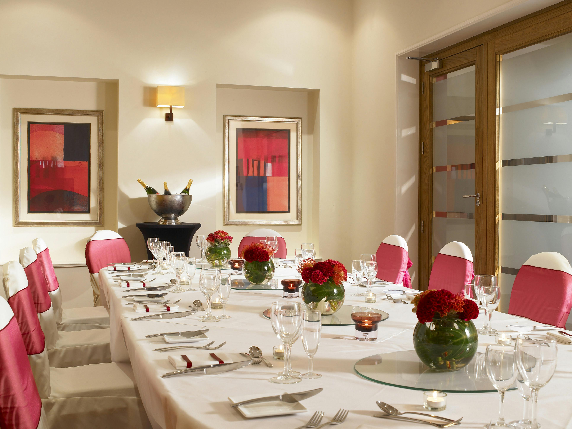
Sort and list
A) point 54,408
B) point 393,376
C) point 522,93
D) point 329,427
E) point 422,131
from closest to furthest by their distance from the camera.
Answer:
point 329,427, point 393,376, point 54,408, point 522,93, point 422,131

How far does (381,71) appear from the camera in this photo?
5.26 metres

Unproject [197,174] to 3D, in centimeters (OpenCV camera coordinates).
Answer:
(-96, -43, 547)

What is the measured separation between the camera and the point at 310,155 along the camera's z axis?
20.1 ft

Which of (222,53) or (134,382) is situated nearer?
(134,382)

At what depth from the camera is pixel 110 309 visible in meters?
2.37

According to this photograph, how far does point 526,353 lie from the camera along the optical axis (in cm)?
92

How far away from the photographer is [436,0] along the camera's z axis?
4404 mm

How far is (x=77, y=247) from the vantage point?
17.8ft

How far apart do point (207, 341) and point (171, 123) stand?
415cm

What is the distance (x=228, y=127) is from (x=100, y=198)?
1.61m

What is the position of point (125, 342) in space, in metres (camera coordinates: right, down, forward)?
(-0.66, 0.53, 2.09)

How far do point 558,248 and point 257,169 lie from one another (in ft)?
11.0

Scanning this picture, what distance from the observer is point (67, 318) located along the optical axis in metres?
3.17

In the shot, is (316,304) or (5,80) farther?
(5,80)

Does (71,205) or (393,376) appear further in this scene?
(71,205)

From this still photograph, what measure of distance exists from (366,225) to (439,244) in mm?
966

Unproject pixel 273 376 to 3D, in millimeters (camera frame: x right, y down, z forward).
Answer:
(-30, 405, 1276)

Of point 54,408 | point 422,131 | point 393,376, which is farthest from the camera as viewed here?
point 422,131

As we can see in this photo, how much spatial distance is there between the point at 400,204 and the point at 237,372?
3.98 m

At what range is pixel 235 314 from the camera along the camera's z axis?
77.2 inches

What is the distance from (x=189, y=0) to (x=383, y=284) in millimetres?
4088

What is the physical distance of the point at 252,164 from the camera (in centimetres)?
592
